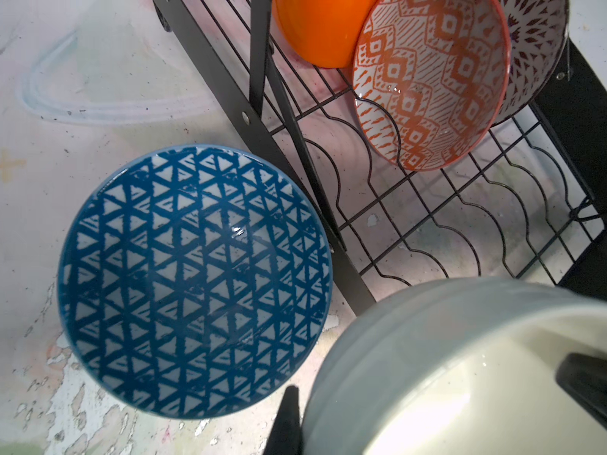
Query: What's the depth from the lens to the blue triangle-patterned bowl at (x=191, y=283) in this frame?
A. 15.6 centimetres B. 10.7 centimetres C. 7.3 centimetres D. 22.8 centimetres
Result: A
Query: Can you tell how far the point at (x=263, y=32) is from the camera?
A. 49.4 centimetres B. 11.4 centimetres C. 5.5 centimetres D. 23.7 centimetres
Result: B
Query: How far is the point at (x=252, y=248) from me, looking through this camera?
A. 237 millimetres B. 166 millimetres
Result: B
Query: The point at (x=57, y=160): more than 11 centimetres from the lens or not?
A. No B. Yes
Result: B
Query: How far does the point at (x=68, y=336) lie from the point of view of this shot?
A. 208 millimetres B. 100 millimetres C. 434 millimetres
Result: B
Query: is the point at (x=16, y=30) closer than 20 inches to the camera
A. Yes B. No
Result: A
